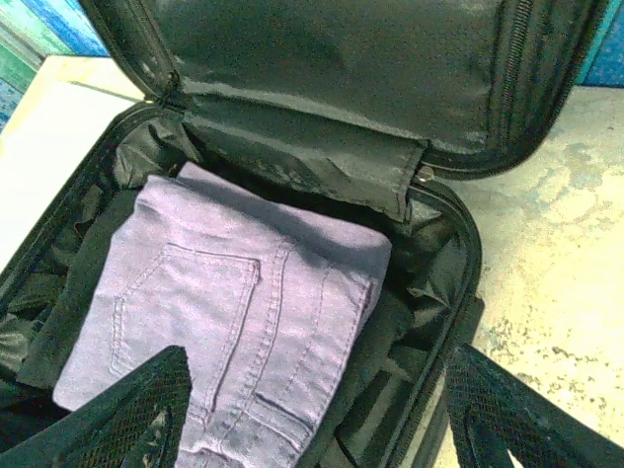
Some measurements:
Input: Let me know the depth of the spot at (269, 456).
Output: 0.236 meters
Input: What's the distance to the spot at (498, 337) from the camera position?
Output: 0.314 meters
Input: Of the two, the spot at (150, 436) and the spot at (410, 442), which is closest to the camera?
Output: the spot at (150, 436)
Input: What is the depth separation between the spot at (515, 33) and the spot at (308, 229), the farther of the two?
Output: 0.122 meters
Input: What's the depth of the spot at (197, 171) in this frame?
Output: 0.373 meters
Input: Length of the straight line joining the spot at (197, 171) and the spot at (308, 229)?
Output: 0.132 meters
